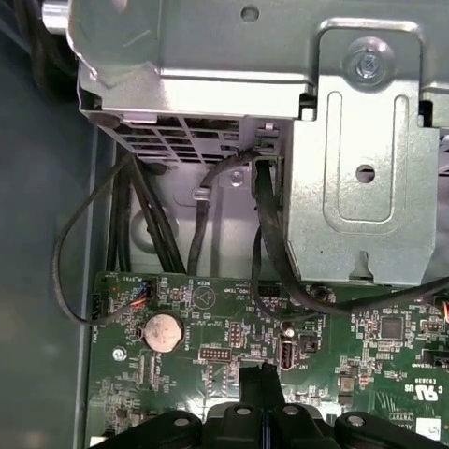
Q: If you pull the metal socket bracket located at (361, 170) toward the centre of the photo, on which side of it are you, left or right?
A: Left.
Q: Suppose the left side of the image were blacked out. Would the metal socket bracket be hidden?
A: No.
